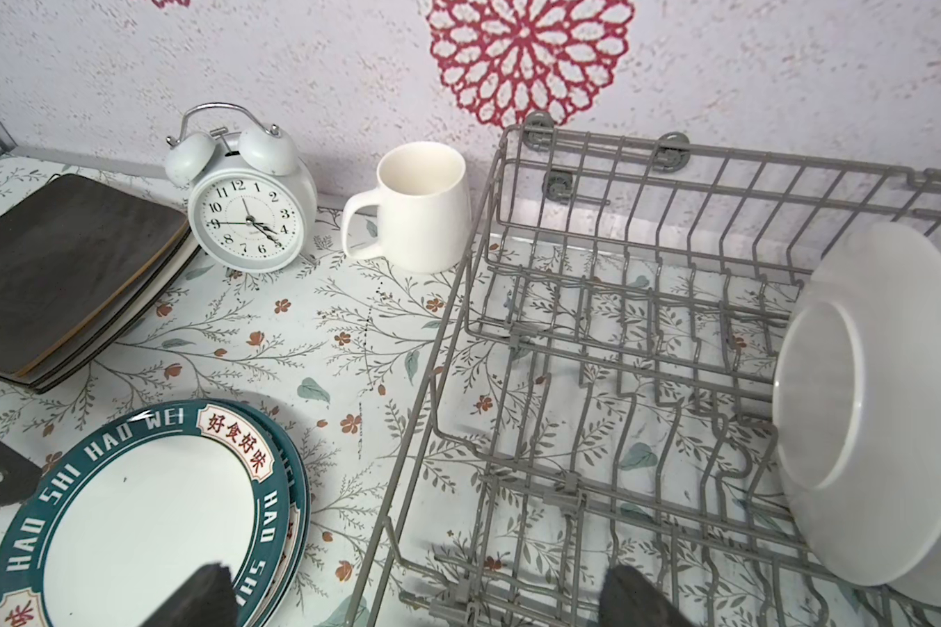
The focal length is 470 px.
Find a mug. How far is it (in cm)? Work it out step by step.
Location: (430, 242)
Edge pixels: (358, 194), (470, 216)
Size in the image = sqrt((470 - 358)^2 + (216 - 194)^2) = 114 px
Real size ≈ 10.4 cm
Distance = focal length * real size / size in the image = 470 * 10.4 / 114 = 42.9 cm
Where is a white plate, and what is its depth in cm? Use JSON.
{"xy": [875, 364], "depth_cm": 22.9}
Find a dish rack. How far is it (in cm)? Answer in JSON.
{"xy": [643, 254], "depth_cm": 46.6}
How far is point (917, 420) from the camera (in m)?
0.208
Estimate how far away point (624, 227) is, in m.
0.480
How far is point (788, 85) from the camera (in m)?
0.372
